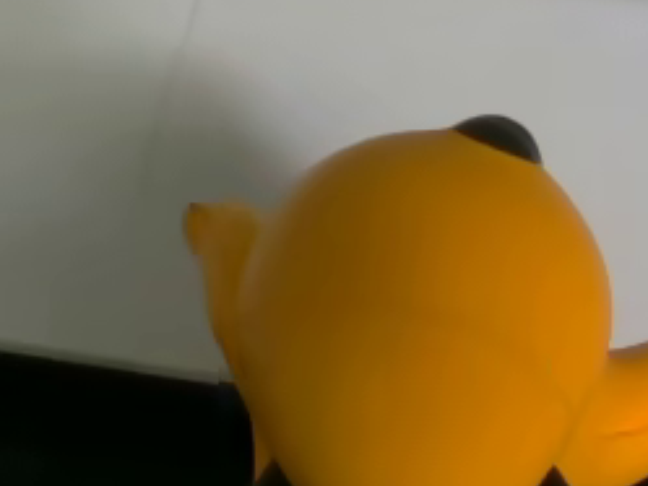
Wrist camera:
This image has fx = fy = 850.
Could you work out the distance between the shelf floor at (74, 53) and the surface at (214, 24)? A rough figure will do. About 2 inches.
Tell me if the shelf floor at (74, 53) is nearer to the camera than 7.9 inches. No
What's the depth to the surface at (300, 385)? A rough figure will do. About 3 inches from the camera.
